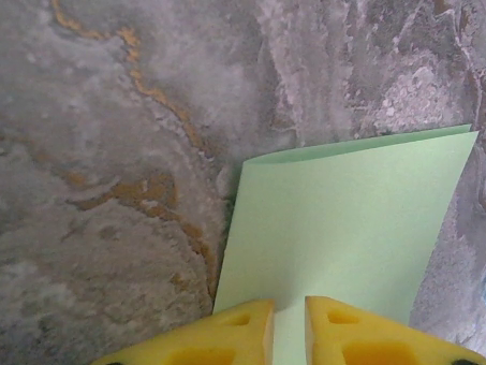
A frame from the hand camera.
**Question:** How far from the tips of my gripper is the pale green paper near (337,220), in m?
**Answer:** Straight-line range from the fingertips to the pale green paper near (337,220): 0.025 m.

